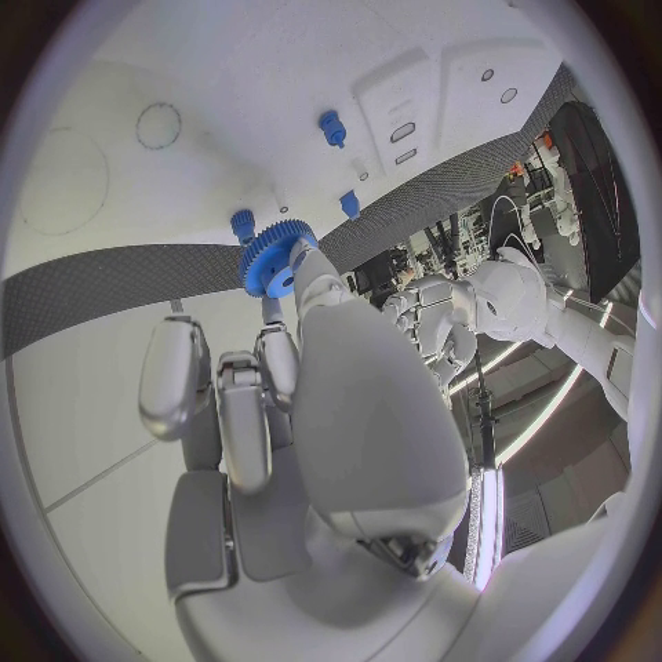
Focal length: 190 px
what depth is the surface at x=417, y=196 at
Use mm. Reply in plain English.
The distance from the camera to the surface at x=417, y=196 is 286 millimetres.
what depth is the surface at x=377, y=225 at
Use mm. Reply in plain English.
The distance from the camera to the surface at x=377, y=225 is 361 millimetres.
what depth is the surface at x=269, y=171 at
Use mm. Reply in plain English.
The distance from the camera to the surface at x=269, y=171 is 123 millimetres.
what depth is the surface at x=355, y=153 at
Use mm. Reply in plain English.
The distance from the camera to the surface at x=355, y=153 is 140 millimetres.
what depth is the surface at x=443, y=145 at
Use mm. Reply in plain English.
The distance from the camera to the surface at x=443, y=145 is 150 millimetres.
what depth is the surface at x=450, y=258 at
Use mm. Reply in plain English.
The distance from the camera to the surface at x=450, y=258 is 624 millimetres.
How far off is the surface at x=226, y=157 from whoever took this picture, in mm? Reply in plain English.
The estimated depth of the surface at x=226, y=157 from the camera is 91 millimetres.
